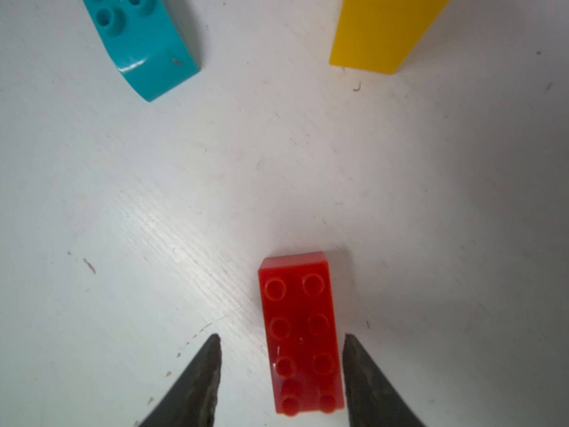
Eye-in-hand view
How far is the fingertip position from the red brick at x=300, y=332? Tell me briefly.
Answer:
Approximately 1.2 cm.
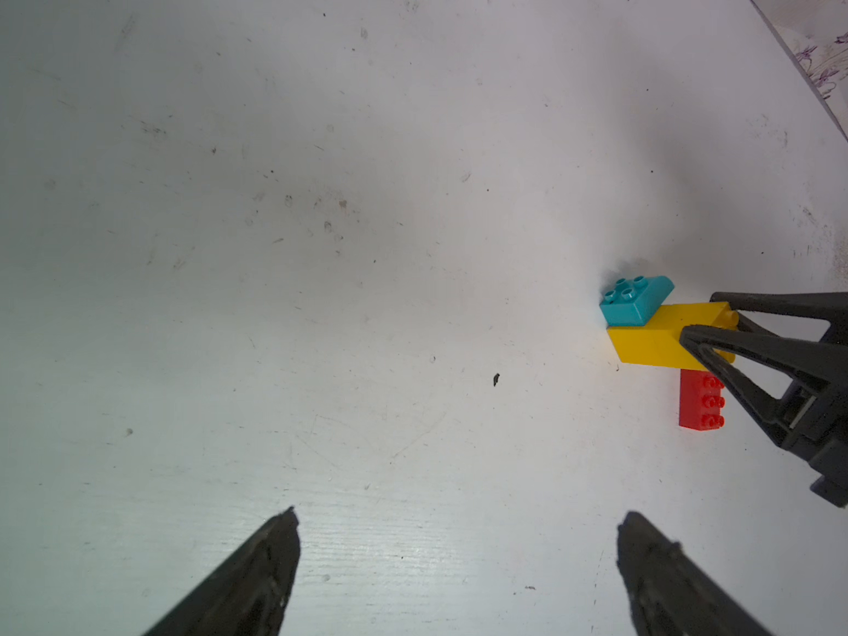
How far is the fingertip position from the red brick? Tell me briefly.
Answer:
Approximately 32.2 cm.
